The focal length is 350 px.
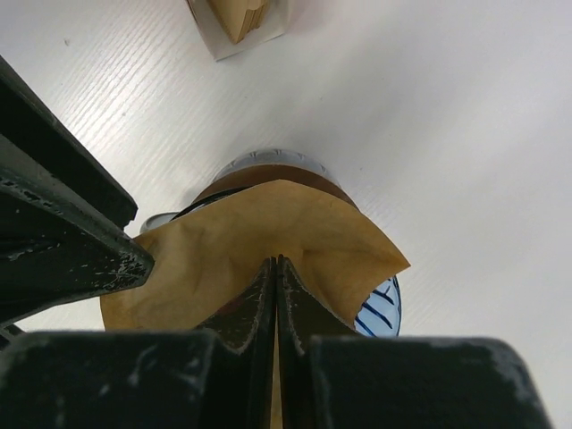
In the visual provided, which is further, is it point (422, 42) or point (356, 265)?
point (422, 42)

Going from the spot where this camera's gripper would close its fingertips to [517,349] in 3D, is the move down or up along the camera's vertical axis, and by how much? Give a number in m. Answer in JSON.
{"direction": "down", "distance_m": 0.095}

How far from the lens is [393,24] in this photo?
0.803 feet

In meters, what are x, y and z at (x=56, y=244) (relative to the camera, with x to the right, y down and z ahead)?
(-0.057, 0.007, 0.086)

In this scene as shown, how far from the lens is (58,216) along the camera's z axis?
8.0 centimetres

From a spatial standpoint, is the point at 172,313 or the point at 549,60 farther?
the point at 549,60

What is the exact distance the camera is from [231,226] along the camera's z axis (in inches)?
4.75

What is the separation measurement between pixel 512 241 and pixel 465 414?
30.2cm

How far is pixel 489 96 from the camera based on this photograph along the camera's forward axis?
25.5 cm

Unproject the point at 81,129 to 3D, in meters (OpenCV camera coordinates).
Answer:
(-0.154, -0.067, 0.262)

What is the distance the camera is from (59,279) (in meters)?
0.10

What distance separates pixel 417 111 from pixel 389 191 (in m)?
0.06

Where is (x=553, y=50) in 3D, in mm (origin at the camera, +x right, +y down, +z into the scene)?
(191, -119, 248)

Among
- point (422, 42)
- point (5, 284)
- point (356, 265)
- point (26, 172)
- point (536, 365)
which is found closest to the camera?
point (26, 172)

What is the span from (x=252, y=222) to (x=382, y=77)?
0.19 m

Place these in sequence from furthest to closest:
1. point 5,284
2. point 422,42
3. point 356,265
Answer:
point 422,42 > point 356,265 > point 5,284

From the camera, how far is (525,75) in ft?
0.83

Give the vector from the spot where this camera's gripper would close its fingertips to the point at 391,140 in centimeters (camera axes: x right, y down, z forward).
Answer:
(8.3, -7.8, 11.4)

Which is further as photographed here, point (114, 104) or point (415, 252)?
point (415, 252)

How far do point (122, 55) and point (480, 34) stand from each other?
256 millimetres

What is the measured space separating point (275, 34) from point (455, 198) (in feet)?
0.60

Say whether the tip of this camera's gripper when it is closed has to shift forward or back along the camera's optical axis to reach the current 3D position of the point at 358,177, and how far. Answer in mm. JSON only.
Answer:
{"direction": "forward", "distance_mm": 120}

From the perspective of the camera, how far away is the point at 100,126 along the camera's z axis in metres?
0.26

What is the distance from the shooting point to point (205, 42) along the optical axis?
0.25 meters

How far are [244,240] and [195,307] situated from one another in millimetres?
31

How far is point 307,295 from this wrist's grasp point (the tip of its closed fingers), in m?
0.05

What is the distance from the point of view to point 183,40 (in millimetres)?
248
